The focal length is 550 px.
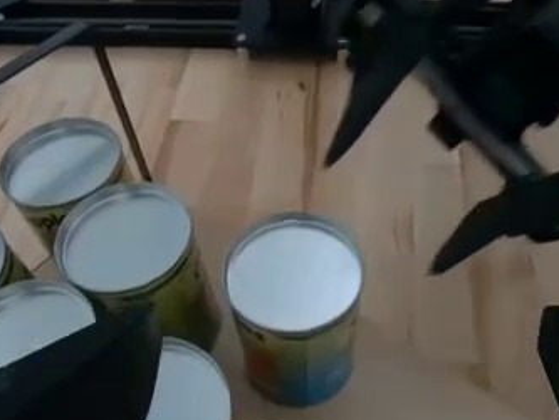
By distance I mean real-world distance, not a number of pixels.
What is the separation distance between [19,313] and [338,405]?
0.576 ft

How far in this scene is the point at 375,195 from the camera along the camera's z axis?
46.5cm

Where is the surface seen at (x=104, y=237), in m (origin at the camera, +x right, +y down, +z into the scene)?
(-0.085, 0.014, 0.271)

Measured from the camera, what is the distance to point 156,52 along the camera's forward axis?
61.7cm

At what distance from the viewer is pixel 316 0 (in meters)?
0.578

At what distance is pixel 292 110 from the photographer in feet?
1.780

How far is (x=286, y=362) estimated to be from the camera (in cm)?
26.2

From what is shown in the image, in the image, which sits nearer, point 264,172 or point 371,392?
point 371,392

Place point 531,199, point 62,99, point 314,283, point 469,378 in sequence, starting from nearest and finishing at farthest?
point 314,283 < point 531,199 < point 469,378 < point 62,99

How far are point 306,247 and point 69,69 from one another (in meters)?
0.448

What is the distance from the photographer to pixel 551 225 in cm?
29.5

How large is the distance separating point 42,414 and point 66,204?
0.237 m

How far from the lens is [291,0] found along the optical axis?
56.8cm

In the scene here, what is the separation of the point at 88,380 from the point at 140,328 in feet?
0.058

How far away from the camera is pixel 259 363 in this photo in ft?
0.912

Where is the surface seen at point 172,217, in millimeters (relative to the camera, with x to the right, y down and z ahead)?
(-53, 4, 276)

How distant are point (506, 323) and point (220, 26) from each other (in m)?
0.438

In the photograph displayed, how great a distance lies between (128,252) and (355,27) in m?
0.179

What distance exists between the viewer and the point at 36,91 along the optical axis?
1.922ft

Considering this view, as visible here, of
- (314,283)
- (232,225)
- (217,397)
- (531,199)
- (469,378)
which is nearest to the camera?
(217,397)

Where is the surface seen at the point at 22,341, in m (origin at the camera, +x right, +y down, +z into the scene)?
(-0.111, 0.057, 0.238)

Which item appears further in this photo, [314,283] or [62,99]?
[62,99]
